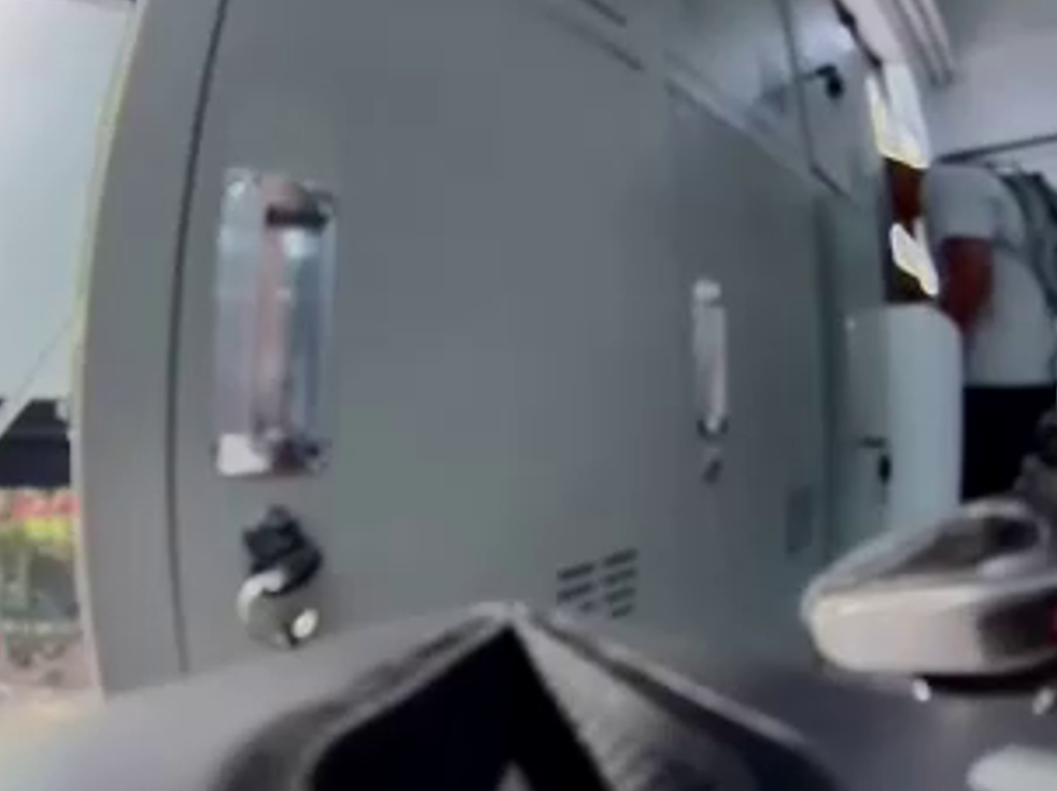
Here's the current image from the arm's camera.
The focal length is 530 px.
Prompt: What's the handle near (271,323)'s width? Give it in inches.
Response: 1.6 inches

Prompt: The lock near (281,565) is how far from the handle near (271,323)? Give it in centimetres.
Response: 8.3 centimetres

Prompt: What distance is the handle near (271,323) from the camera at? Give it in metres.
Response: 0.180 metres

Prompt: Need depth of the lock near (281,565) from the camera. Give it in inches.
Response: 6.0 inches

